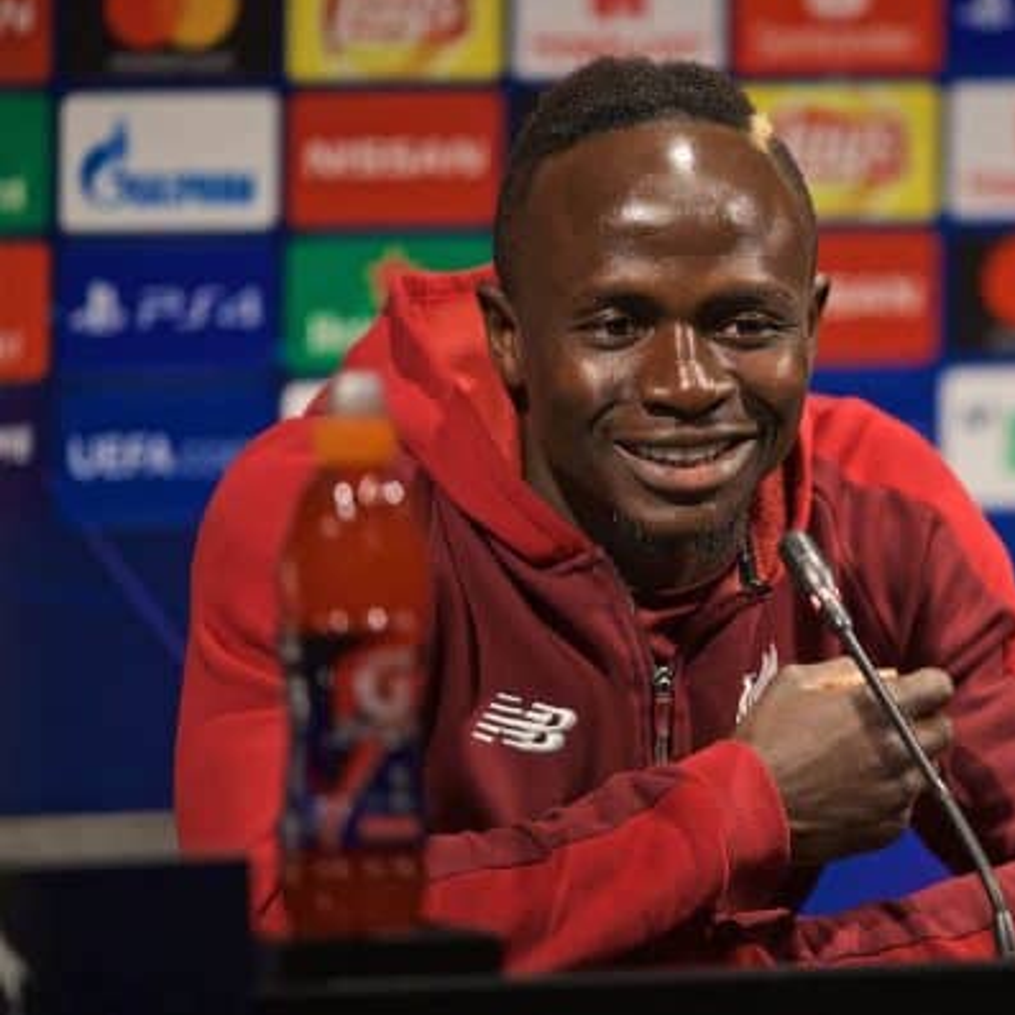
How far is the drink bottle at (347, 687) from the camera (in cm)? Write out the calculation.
Edge pixels: (357, 369), (354, 937)
Real size: about 23.6 cm
Size in pixels = sqrt((357 - 354)^2 + (937 - 369)^2) = 568 px
Focal length: about 9540 px
Depth = focal length * real size / size in pixels = 9540 * 23.6 / 568 = 396.4 cm
